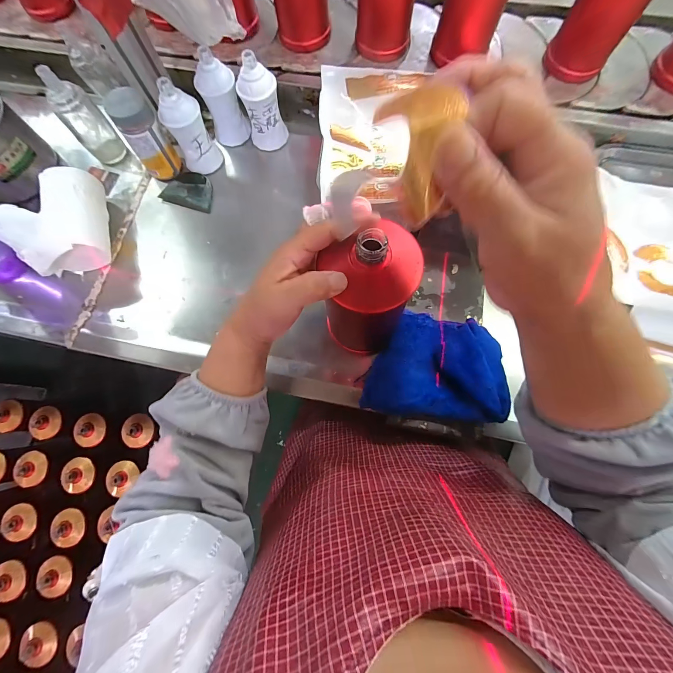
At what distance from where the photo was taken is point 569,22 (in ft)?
1.41

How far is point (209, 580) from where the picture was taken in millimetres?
209

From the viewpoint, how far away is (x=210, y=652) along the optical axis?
18.1 cm

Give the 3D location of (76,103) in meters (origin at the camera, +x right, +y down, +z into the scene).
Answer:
(-0.367, -0.328, 0.426)

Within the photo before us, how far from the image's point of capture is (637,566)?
199mm

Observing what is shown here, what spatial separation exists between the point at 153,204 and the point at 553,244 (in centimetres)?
53.3

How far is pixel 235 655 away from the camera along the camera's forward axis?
0.550 feet

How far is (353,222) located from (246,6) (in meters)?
0.53

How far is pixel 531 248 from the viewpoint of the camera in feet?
0.42

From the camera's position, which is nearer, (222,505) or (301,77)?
(222,505)

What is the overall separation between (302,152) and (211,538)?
1.821 feet

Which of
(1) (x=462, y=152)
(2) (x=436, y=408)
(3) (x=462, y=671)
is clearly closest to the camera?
(1) (x=462, y=152)

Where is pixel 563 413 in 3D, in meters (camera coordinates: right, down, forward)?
(0.165, 0.056, 0.220)

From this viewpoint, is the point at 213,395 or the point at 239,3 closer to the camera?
the point at 213,395

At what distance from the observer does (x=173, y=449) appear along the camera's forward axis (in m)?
0.26

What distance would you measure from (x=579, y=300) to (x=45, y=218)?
1.890 ft

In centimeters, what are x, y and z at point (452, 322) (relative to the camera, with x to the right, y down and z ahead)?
(14.6, -1.8, 38.2)

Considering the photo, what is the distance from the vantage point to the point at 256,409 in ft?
0.97

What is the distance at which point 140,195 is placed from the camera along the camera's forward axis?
19.01 inches

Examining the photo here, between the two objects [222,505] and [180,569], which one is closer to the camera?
[180,569]

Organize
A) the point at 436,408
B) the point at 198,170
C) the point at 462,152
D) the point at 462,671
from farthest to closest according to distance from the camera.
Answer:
the point at 198,170 > the point at 436,408 > the point at 462,671 > the point at 462,152

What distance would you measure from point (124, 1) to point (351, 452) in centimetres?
60.3

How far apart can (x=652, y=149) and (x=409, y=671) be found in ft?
2.47
